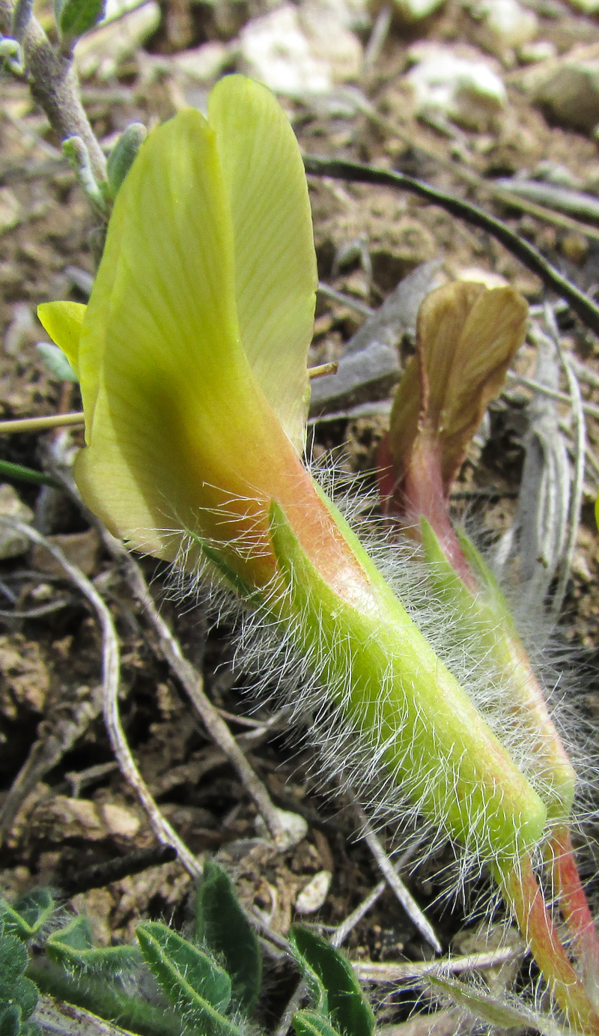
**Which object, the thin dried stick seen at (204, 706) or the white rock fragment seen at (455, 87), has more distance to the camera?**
The white rock fragment.

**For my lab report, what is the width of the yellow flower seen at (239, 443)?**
0.008 m.

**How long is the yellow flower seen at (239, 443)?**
0.027 m.

